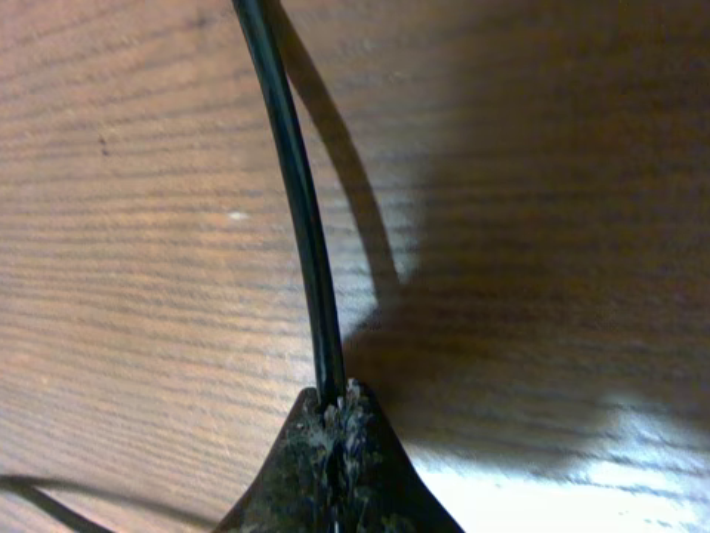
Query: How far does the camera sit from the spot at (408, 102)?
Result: 3.0 inches.
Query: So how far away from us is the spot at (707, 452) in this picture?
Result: 2.9 inches.
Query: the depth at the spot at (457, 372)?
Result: 3.4 inches.
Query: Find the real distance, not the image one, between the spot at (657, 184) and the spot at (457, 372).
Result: 1.7 inches.
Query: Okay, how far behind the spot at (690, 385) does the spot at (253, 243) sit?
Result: 1.0 inches.
